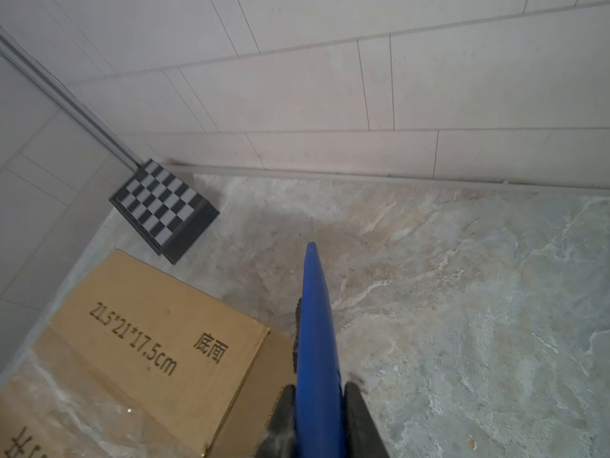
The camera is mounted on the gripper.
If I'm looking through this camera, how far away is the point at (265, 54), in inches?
Close to 15.2 in.
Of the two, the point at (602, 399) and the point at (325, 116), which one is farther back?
The farther one is the point at (325, 116).
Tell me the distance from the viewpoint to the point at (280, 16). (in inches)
Roughly 13.4 in.
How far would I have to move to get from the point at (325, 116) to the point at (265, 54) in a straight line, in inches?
Roughly 4.5 in.
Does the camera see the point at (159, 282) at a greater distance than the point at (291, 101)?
No
